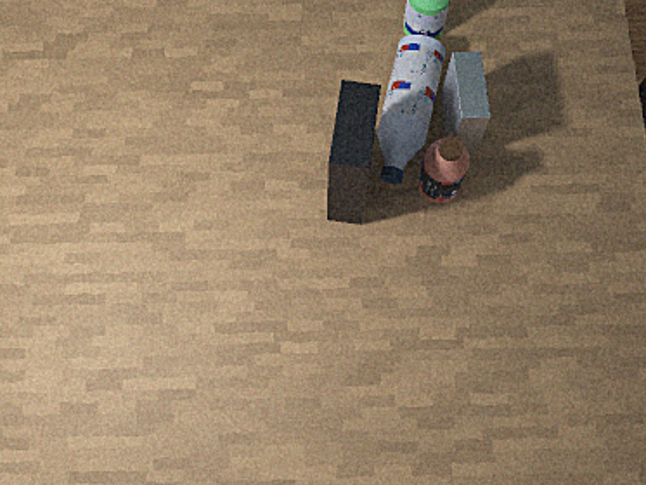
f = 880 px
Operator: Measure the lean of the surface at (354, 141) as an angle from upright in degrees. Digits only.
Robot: 90
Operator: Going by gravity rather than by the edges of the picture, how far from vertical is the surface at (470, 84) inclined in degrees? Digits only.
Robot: 90
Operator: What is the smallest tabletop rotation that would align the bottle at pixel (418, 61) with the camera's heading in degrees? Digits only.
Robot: 13
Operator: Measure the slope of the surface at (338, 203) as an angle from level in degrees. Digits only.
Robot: 90
